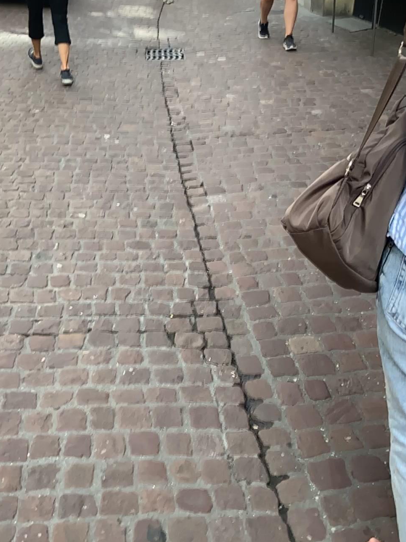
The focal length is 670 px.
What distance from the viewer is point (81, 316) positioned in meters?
2.58

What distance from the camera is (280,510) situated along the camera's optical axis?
1860 millimetres

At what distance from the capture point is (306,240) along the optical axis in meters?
1.19

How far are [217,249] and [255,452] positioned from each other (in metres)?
1.25

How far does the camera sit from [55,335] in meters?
2.46

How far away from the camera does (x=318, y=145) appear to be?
4.28 metres

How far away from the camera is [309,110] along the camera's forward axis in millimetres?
4956

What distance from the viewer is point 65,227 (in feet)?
10.6

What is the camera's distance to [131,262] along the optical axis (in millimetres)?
2968

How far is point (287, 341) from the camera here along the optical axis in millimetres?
2504

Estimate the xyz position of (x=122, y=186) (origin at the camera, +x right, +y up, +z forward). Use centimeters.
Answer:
(-45, 47, 370)

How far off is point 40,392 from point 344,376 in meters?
1.02

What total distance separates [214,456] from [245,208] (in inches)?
67.7

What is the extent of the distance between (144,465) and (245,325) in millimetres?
797

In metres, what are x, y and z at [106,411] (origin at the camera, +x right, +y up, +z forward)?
(-0.30, -0.44, 2.13)

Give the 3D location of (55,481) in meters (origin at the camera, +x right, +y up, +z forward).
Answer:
(-0.41, -0.58, 1.87)
